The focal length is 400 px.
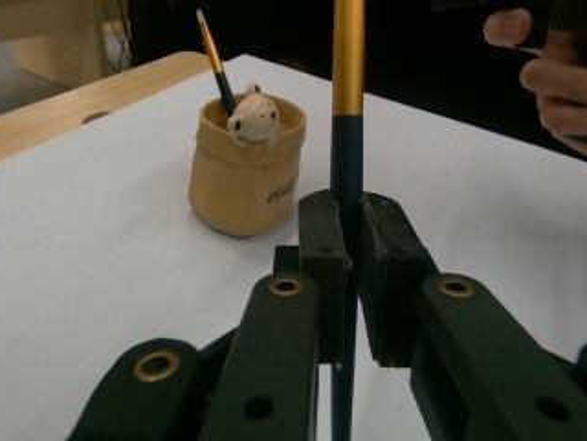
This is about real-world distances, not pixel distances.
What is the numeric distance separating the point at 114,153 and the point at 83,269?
136 millimetres

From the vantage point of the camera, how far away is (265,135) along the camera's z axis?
0.767 feet

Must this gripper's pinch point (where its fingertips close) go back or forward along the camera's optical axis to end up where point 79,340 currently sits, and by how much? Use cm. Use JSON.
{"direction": "forward", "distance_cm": 10.0}

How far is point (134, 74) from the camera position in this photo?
1.732 ft

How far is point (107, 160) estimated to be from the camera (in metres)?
0.337

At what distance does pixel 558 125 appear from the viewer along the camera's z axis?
0.802 feet

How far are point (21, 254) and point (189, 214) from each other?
10.7 centimetres

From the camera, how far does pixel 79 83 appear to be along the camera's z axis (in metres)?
1.826

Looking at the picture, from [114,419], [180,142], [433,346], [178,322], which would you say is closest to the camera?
[114,419]

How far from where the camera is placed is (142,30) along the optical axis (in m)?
1.388

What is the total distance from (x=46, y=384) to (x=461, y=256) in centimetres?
27.8

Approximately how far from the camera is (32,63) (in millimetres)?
1939

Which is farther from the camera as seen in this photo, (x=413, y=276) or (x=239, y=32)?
(x=239, y=32)

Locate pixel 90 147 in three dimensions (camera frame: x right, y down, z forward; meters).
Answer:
(-0.175, -0.063, 0.349)

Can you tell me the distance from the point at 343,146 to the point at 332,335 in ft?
0.154

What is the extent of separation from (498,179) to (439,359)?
1.268ft

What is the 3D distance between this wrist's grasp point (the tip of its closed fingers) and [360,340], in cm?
14.5

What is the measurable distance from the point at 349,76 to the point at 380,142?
1.126 ft

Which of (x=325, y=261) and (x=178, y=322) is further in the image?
(x=178, y=322)

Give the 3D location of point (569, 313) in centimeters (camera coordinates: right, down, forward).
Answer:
(19.6, 6.6, 27.4)

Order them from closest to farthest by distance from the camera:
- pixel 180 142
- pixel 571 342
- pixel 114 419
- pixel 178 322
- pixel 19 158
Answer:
1. pixel 114 419
2. pixel 178 322
3. pixel 571 342
4. pixel 19 158
5. pixel 180 142

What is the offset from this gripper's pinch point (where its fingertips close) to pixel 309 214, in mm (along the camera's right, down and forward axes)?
(-10, -3, -15)

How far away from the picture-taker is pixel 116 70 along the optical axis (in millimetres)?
1778

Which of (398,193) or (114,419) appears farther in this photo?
(398,193)

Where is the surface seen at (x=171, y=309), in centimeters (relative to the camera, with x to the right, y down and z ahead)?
(-7.1, 5.2, 23.4)

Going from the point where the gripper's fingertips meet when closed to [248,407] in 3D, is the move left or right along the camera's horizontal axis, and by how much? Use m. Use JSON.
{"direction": "left", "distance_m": 0.019}

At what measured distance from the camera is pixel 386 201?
102 millimetres
